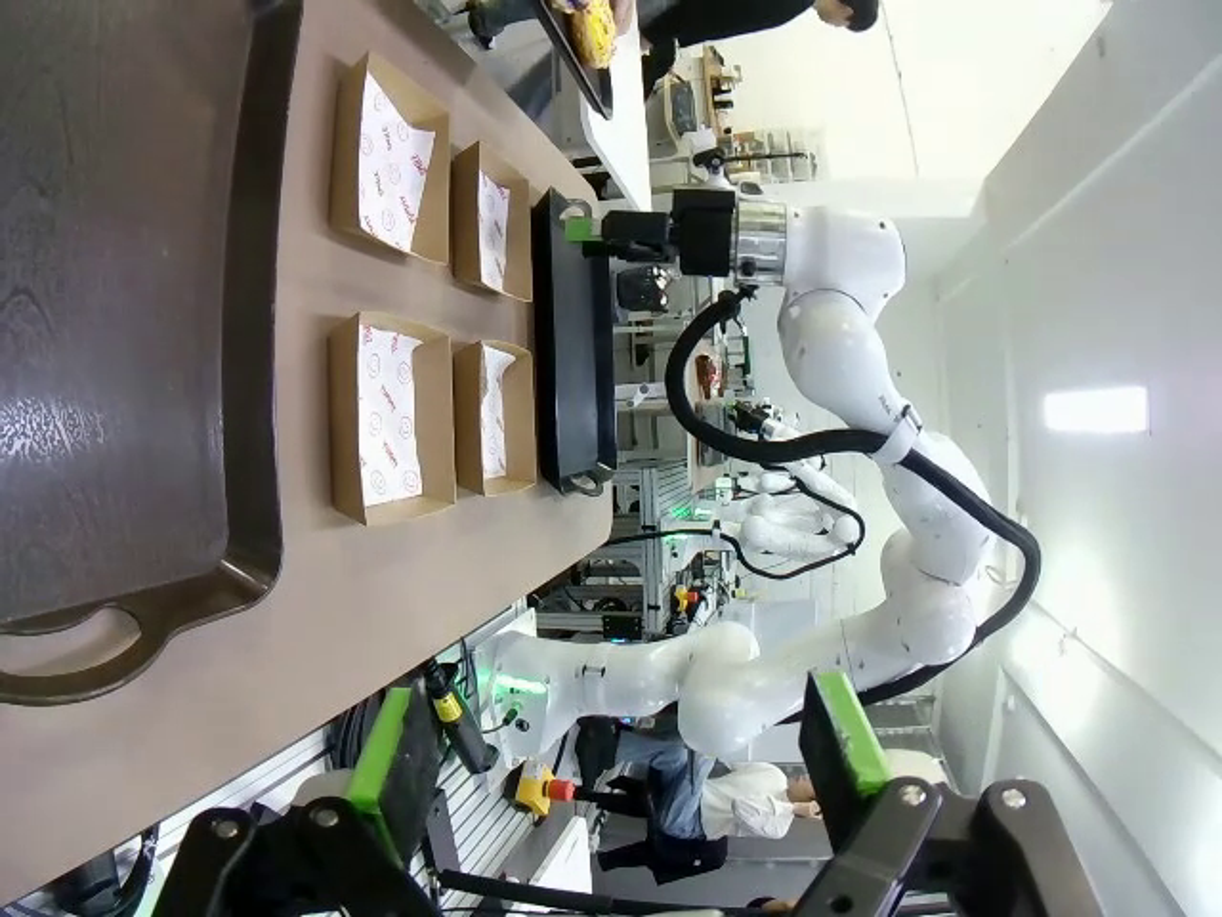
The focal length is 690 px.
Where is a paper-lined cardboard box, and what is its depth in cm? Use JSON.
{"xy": [392, 400], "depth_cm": 52.1}
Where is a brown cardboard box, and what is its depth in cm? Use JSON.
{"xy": [468, 358], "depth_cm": 62.0}
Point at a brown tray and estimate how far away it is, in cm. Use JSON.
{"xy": [142, 148], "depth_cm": 26.6}
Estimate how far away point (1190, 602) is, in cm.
174.5
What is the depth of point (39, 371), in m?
0.22
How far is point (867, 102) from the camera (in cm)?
375.8
